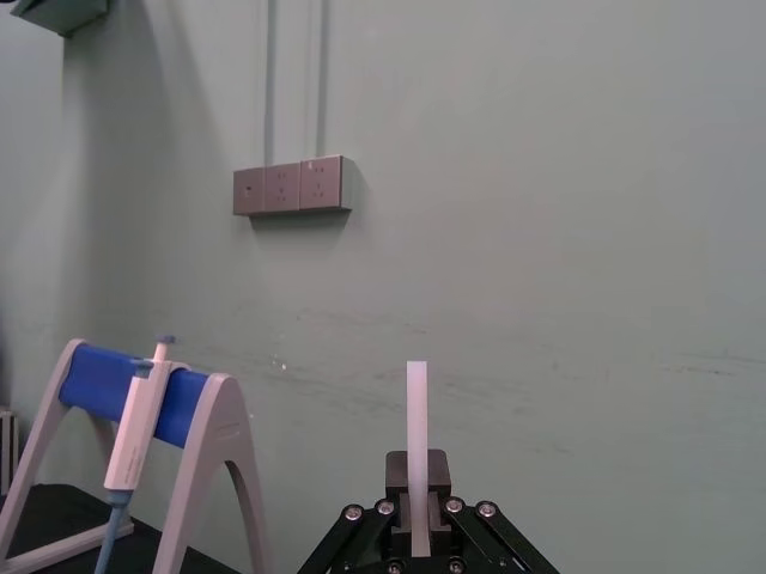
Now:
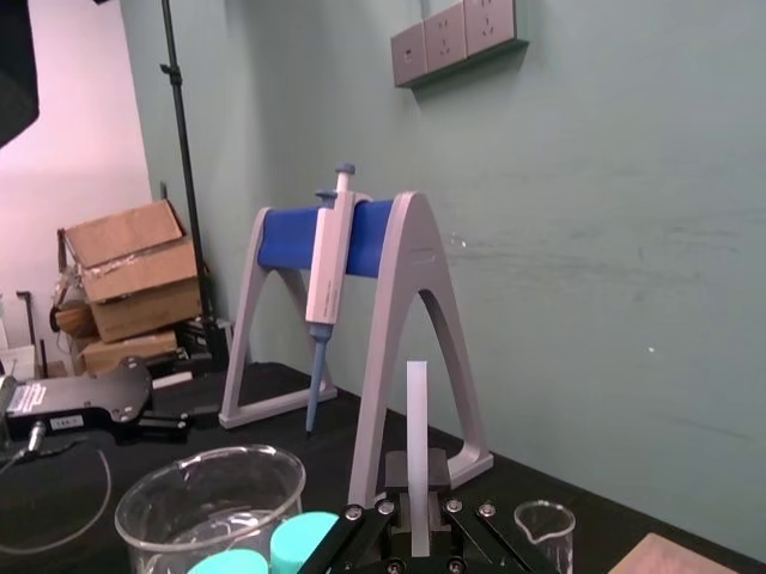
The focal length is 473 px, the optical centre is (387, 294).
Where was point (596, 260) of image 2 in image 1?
[393, 400]
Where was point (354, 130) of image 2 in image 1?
[190, 239]
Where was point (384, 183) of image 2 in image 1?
[214, 300]
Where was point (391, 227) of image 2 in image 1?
[201, 408]
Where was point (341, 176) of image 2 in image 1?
[160, 345]
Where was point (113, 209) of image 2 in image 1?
out of view
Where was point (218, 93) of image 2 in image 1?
[40, 160]
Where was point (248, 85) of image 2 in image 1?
[78, 163]
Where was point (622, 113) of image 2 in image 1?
[417, 285]
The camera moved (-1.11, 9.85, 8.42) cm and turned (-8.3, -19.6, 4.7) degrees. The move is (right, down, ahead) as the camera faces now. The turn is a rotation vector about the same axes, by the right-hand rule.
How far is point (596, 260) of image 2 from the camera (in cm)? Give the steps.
In image 1: (393, 400)
Lens distortion: small
Without the rotation = (393, 400) rotated by (8.3, 19.6, -4.7) degrees = (567, 326)
Shift in y = 326 − 260 = 66 px
Pixels from centre = 326 − 294 = 32 px
Depth = (focal length × move down − pixels from centre × move ahead) ÷ shift = (473 × 9.85 − 32 × 8.42) ÷ 66 = (4659.05 − 269.44) ÷ 66 = 4389.61 ÷ 66 = 66.5 cm
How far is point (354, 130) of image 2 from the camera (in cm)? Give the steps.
In image 1: (190, 239)
Lens distortion: small
Without the rotation = (190, 239) rotated by (8.3, 19.6, -4.7) degrees = (353, 184)
Shift in y = 184 − 130 = 54 px
Pixels from centre = 184 − 294 = -110 px
Depth = (focal length × move down − pixels from centre × move ahead) ÷ shift = (473 × 9.85 − (-110) × 8.42) ÷ 54 = (4659.05 − (-926.2)) ÷ 54 = 5585.25 ÷ 54 = 103.4 cm
